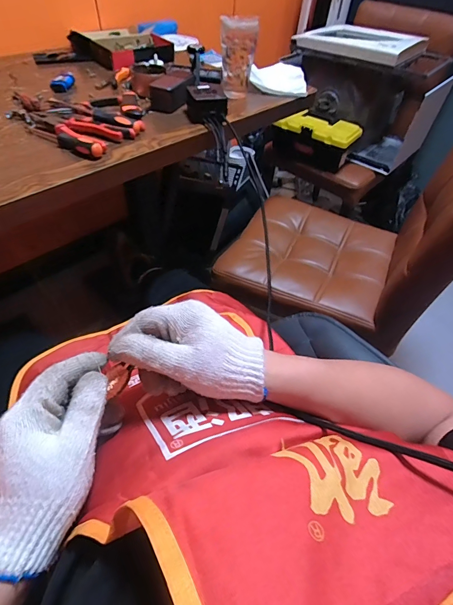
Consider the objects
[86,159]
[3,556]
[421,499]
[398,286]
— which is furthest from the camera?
[398,286]

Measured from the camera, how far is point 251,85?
2.795ft

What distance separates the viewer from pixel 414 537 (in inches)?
7.46

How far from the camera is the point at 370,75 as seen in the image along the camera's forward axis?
3.434ft

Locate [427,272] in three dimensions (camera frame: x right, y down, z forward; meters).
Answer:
(0.376, -0.056, 0.647)

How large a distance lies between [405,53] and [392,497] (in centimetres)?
129.8

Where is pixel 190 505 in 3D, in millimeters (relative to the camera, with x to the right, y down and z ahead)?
(-20, 109, 186)

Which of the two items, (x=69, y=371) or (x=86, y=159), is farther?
(x=86, y=159)

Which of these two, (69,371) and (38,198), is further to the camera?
(38,198)

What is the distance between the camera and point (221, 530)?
0.177m

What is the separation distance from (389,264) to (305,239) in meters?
0.231

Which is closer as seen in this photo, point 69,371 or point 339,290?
point 69,371

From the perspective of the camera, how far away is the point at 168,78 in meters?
0.763

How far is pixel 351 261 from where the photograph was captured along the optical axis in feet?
3.007

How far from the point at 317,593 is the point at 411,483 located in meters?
0.094

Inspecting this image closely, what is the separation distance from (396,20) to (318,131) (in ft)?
1.720

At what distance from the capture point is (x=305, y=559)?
0.177 m

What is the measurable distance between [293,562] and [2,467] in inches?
8.35

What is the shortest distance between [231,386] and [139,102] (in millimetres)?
725

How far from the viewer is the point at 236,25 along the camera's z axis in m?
0.729

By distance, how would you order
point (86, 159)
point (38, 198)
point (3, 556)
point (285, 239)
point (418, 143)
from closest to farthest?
1. point (3, 556)
2. point (86, 159)
3. point (285, 239)
4. point (38, 198)
5. point (418, 143)

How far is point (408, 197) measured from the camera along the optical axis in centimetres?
153.6

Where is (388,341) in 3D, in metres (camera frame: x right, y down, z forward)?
(0.355, 0.085, 0.756)
